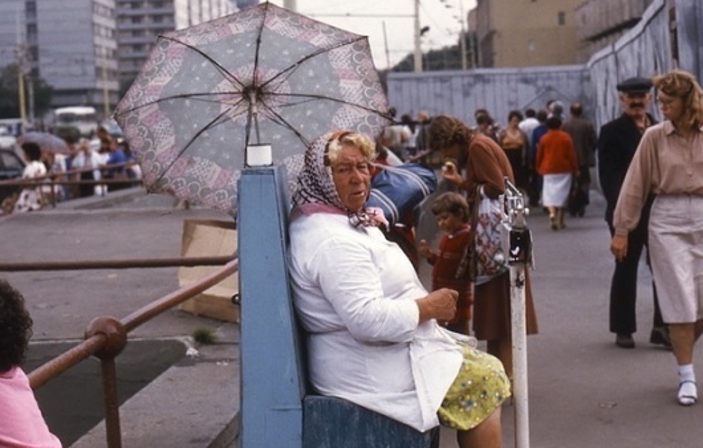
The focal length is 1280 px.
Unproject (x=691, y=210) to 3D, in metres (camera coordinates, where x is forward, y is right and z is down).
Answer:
(7.24, 1.94, -0.08)

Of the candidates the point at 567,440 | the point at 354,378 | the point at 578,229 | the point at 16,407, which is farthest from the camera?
the point at 578,229

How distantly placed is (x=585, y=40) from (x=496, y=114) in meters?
21.9

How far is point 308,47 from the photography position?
573cm

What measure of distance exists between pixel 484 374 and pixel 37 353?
16.0 feet

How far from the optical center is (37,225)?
18233 mm

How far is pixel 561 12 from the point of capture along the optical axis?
261 feet

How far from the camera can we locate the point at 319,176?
14.9 feet

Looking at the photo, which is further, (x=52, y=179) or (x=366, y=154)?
(x=52, y=179)

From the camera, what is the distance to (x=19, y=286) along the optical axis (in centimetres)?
1191

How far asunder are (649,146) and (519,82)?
28907 millimetres

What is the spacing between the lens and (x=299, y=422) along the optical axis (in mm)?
4517

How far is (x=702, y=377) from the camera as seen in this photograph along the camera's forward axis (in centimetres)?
796

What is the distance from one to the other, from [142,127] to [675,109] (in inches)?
122

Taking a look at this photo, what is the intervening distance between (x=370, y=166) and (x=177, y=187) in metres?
1.20

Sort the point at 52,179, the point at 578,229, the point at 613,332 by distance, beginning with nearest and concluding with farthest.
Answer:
the point at 613,332 < the point at 578,229 < the point at 52,179

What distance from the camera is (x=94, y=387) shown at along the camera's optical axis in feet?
28.5

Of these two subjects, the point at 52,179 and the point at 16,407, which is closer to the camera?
the point at 16,407

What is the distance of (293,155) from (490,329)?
1735 millimetres

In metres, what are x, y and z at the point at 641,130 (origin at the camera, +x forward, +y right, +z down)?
(9.02, 2.05, -0.66)

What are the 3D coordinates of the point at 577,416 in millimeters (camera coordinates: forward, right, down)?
(7091, 1261, 1076)

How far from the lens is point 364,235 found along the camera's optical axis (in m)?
4.50

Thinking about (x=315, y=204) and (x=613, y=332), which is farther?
(x=613, y=332)
